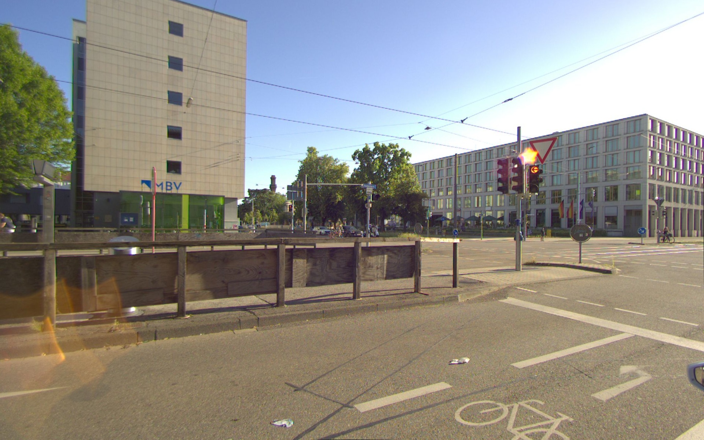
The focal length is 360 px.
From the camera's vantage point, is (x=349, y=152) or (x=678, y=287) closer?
(x=678, y=287)

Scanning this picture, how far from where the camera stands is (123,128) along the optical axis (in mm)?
33573

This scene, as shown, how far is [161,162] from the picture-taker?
35.2m

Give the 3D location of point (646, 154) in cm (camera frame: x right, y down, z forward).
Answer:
(5763, -1299, 7116)

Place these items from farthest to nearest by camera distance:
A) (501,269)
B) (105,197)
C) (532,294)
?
(105,197), (501,269), (532,294)

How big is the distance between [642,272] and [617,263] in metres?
2.56

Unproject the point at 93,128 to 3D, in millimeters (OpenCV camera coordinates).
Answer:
(-23483, -8156, 32467)

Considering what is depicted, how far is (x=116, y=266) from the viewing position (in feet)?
15.4

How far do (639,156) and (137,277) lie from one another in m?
88.6

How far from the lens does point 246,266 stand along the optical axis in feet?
18.2

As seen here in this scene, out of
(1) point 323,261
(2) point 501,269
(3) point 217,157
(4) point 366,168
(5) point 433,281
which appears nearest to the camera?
(1) point 323,261

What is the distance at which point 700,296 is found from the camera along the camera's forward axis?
307 inches

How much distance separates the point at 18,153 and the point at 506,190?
29.3 m

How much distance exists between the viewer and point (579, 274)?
10.6 m

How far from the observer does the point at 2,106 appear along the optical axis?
2227cm

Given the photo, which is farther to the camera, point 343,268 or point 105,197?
point 105,197

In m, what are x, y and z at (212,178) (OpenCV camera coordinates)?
(-14.79, -4.43, 37.55)

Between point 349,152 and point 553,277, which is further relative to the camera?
point 349,152

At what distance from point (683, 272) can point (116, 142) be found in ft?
131

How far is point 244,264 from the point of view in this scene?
18.1 feet

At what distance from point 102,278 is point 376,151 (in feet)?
215

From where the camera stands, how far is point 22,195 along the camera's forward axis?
56036 millimetres

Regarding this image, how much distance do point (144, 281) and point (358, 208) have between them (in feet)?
220
